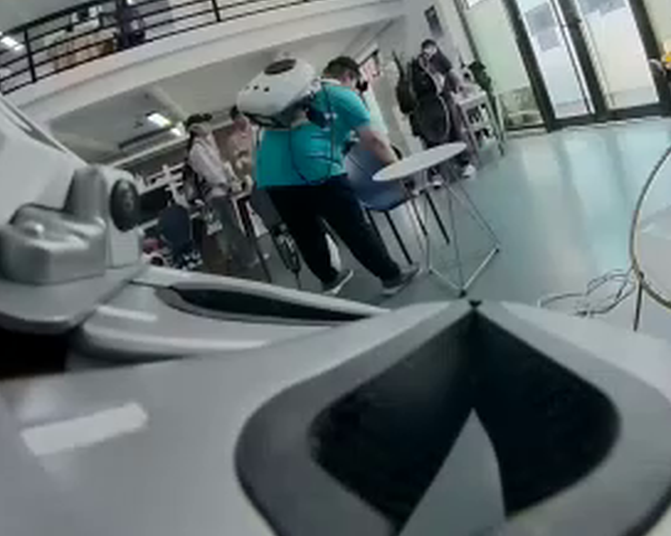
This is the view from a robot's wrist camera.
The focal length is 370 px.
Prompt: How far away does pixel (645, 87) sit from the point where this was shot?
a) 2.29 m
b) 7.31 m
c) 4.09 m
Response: a) 2.29 m

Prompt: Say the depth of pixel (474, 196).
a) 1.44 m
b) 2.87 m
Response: b) 2.87 m

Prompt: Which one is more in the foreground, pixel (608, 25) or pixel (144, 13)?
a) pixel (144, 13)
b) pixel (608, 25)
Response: b) pixel (608, 25)

